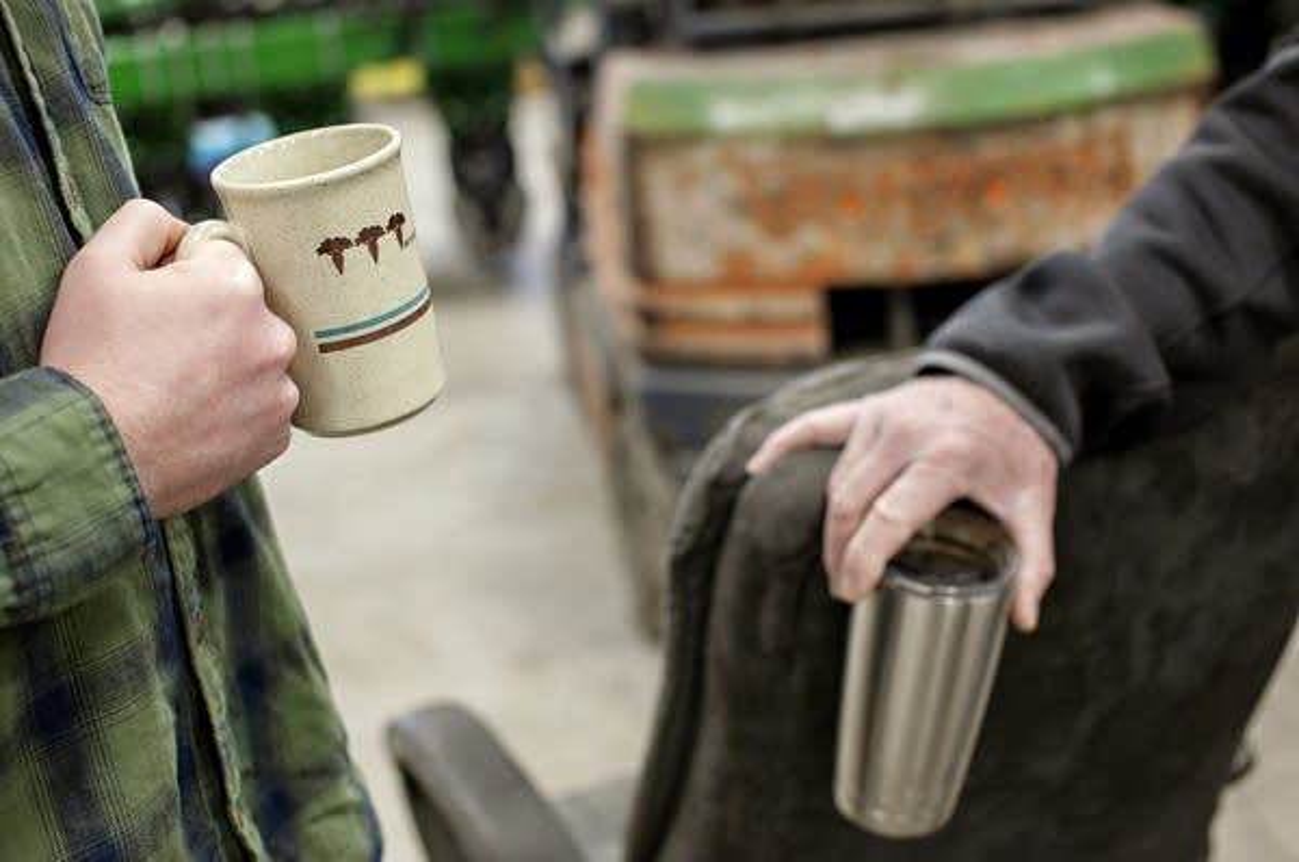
- distance from camera to the stainless steel tumbler at pixel (921, 676)?
a) 204.9 cm
b) 70.0 cm
c) 100.1 cm
d) 143.2 cm
- c
- How far does the jacket cuff at pixel (1001, 393) lie from the point of view of this shot?
a) 102.8 cm
b) 60.9 cm
- a
- Estimate how far from the lens the travel mug lid at pixel (955, 557) is.
a) 164.9 cm
b) 102.1 cm
- b
- Tell me the distance from the viewpoint to the point at (46, 76).
a) 53.4 cm
b) 31.3 cm
c) 91.1 cm
d) 18.3 cm
- c
